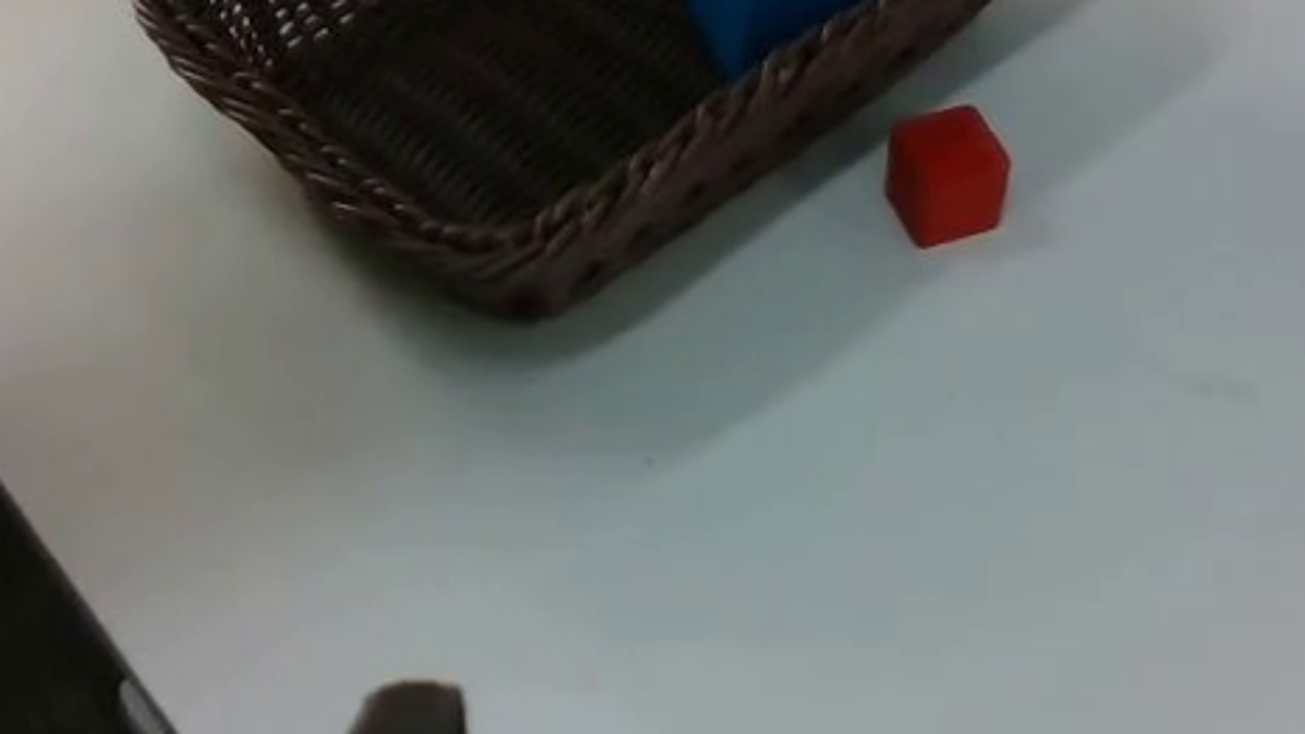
Q1. If x were measured leftward from the right edge, which of the basket at <438, 15> and the image centre would have the higher x, the centre or the object?
A1. the object

Q2. If the robot must push one through a tight opening, which is the riskier choice, the red block at <947, 161> or the basket at <438, 15>?
A2. the basket

